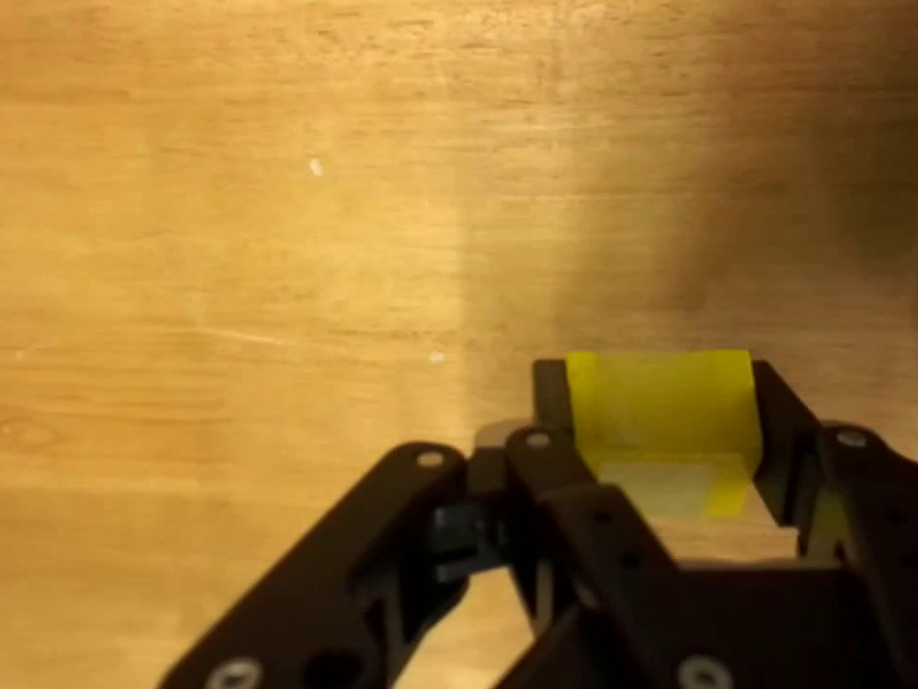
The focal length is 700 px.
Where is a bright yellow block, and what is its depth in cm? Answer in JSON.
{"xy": [662, 405], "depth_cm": 15.1}
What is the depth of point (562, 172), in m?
0.226
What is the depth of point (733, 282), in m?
0.233
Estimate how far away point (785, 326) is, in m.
0.236
